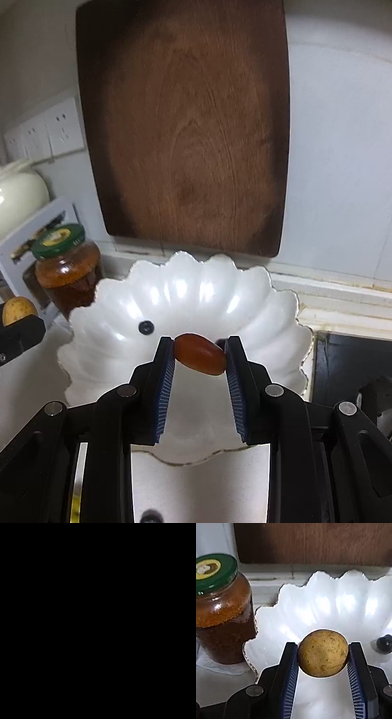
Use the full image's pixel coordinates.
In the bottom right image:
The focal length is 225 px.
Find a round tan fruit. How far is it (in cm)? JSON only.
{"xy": [322, 652], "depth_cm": 10.6}
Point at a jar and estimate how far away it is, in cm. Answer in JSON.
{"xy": [214, 610], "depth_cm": 23.6}
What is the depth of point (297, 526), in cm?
30.6
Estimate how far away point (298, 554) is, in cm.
33.3
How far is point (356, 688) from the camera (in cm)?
8.4
